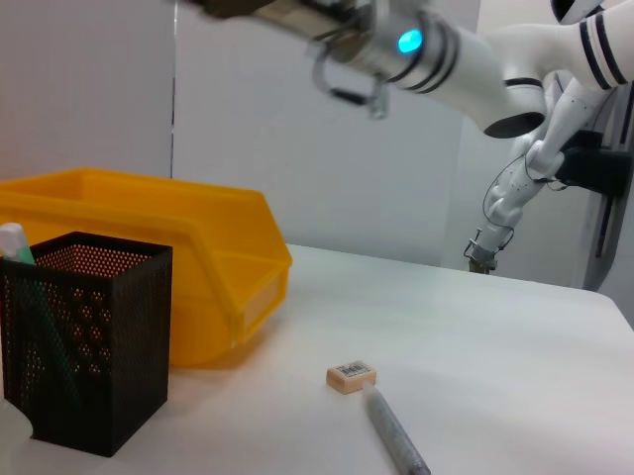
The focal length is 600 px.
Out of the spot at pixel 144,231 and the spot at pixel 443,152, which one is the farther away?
Farther: the spot at pixel 443,152

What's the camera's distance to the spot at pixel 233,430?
The spot at pixel 233,430 sits about 39.0 cm away.

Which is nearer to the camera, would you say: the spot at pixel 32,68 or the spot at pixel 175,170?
The nearer one is the spot at pixel 32,68.

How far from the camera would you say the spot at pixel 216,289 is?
That's 42.9 cm.

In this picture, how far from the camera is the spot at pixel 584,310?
The depth is 68.5 cm.

